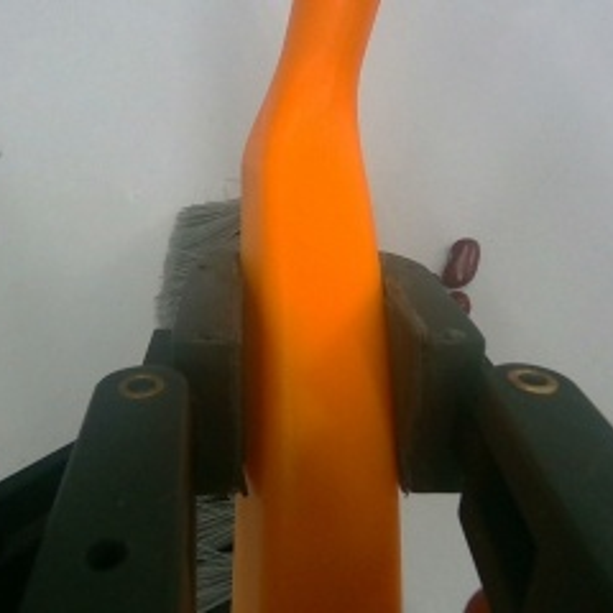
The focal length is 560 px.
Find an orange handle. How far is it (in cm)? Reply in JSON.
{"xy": [315, 256], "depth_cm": 9.3}
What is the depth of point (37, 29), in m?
0.186
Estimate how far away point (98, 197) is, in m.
0.165
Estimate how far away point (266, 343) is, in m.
0.089
